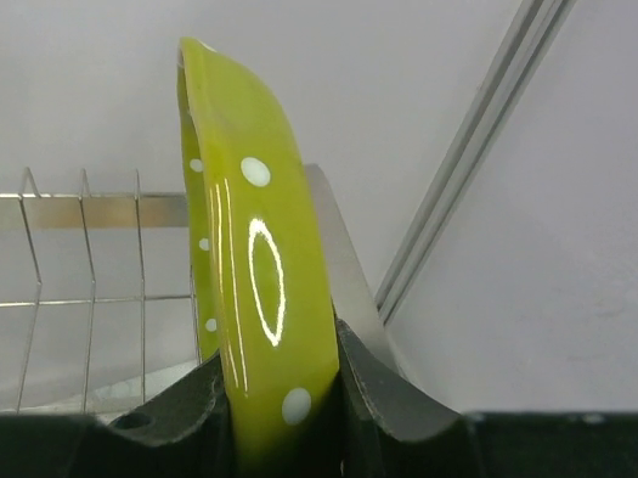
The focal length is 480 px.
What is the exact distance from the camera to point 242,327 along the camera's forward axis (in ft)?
0.31

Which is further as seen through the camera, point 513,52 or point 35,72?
point 513,52

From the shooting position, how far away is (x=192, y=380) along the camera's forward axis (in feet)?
0.30

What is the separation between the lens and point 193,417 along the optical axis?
0.07 m

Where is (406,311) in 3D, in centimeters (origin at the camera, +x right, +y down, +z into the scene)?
(12.7, 10.7, 69.7)

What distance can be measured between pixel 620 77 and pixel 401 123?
180 millimetres

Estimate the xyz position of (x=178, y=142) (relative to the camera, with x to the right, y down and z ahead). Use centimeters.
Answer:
(-10.9, -7.4, 36.6)

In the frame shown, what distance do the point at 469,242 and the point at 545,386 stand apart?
0.580 ft

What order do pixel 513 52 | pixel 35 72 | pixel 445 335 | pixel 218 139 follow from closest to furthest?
1. pixel 218 139
2. pixel 35 72
3. pixel 513 52
4. pixel 445 335

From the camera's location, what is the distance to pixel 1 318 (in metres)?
0.41

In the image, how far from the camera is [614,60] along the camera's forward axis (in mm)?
400

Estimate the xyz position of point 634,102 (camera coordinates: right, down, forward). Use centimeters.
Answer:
(25.3, -10.9, 39.3)

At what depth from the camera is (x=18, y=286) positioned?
39.1 centimetres

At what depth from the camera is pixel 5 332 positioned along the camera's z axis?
1.380 feet

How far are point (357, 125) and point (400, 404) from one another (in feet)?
1.27

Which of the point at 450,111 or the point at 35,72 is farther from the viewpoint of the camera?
the point at 450,111

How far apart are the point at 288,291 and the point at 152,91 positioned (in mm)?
277

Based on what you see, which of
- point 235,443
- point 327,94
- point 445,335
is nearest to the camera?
point 235,443

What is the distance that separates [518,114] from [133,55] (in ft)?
1.19

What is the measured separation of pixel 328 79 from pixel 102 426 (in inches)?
15.16

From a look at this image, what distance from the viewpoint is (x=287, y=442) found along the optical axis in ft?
0.31

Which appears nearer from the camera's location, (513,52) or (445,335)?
(513,52)

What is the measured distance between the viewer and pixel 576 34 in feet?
1.38
